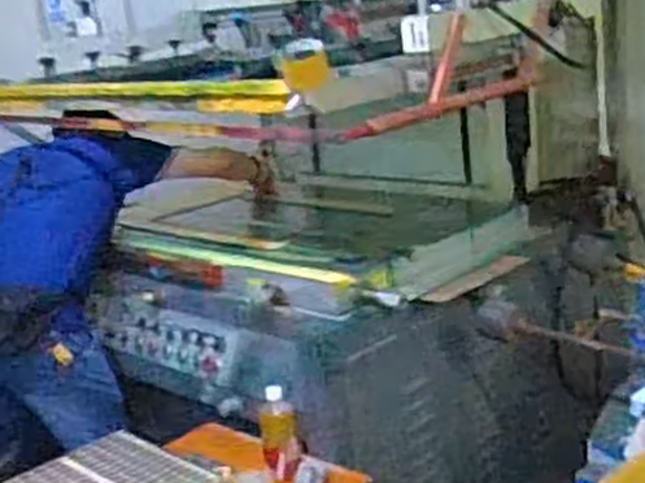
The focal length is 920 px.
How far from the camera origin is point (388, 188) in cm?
290.5

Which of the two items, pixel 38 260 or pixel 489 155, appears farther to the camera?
pixel 489 155

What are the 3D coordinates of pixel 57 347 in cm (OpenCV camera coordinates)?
(-63.3, 25.3, 219.0)

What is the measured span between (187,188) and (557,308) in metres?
1.16

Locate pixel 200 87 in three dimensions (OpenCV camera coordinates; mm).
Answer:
(-256, -323, 1956)

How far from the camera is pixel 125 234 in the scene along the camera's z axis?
2.41 meters

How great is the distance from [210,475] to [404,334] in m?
0.53

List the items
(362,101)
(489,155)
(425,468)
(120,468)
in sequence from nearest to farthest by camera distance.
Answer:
(120,468) < (362,101) < (425,468) < (489,155)

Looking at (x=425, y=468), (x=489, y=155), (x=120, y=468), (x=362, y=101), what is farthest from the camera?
(x=489, y=155)

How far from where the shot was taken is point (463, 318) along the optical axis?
2.00 metres

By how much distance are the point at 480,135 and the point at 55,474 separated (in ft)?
5.14

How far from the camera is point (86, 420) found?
2.19 meters

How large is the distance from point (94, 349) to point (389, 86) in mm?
970

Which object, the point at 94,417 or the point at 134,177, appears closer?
the point at 94,417

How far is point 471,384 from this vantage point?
2163 millimetres

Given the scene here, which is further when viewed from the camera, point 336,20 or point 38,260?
point 38,260

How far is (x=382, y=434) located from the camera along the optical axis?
1.94 meters

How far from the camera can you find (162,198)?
281.4 cm

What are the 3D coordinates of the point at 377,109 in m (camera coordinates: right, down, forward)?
(0.109, -0.263, 1.860)

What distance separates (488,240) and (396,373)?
1.436 feet

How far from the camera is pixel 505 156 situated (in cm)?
270.6

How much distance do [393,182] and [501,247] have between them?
0.75 metres

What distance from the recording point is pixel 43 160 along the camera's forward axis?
2.38 meters
